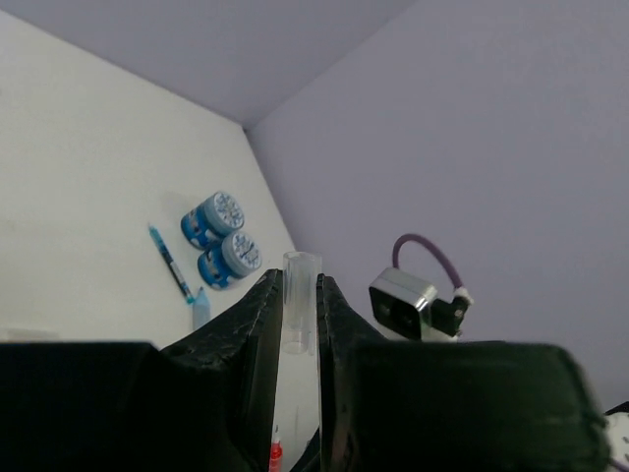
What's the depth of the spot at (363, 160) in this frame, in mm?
827
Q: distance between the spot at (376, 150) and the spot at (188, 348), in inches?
30.8
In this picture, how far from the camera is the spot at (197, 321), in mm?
499
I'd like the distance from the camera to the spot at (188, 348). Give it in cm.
7.6
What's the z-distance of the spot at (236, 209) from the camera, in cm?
58.5
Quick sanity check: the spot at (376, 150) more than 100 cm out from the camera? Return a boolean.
False
